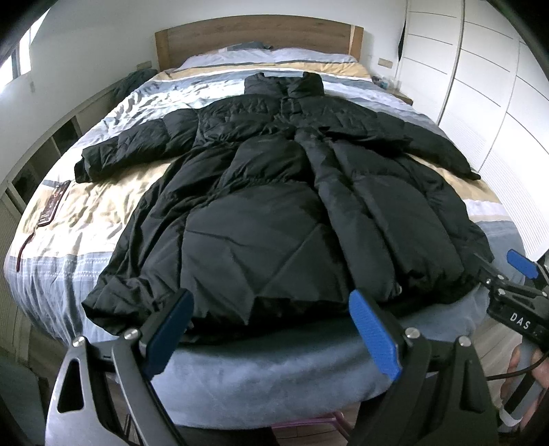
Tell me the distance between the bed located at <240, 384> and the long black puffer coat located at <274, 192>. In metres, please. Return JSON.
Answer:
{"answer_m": 0.209}
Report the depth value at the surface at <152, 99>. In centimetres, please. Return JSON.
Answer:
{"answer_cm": 77.8}
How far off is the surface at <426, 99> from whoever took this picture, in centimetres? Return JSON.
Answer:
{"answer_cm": 122.1}
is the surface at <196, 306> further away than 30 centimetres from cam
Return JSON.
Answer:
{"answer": false}
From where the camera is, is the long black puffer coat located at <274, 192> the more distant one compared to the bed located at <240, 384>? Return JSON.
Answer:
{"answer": true}
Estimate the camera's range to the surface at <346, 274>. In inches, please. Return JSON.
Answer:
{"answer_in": 6.9}
